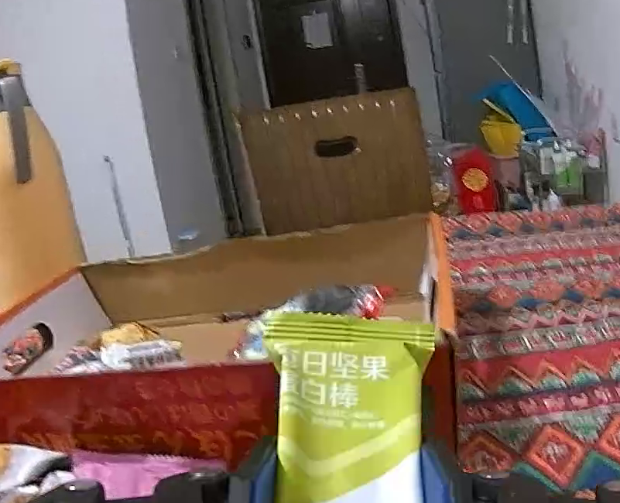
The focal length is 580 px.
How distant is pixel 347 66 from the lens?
4660mm

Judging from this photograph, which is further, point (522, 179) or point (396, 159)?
point (522, 179)

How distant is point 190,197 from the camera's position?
10.562 ft

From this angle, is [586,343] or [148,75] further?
[148,75]

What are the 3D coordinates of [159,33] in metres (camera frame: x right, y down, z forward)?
(-0.844, -1.225, 2.989)

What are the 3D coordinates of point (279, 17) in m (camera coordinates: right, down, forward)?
(-0.284, -1.998, 4.627)

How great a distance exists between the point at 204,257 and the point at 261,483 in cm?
38.2

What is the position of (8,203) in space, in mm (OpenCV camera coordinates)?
(-353, -64, 609)

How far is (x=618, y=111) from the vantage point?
1.626 meters

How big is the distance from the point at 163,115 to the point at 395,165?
2.102 metres

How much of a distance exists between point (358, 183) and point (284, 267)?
29.94 inches

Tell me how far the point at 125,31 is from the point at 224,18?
1.522m

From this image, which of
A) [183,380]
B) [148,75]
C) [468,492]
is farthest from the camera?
[148,75]

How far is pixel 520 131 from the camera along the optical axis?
2.440 meters

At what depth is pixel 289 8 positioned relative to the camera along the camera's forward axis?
15.043ft

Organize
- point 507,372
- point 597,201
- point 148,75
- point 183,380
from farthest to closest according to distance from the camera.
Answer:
point 148,75 > point 597,201 > point 507,372 > point 183,380

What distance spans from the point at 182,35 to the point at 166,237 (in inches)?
51.23

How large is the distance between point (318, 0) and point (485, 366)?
4.726 metres

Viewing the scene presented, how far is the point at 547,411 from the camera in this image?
274mm

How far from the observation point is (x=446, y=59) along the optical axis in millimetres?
2841

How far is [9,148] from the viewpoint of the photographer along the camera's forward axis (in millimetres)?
597

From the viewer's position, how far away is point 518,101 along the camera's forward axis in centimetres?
246.7

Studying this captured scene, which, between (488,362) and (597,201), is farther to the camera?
(597,201)
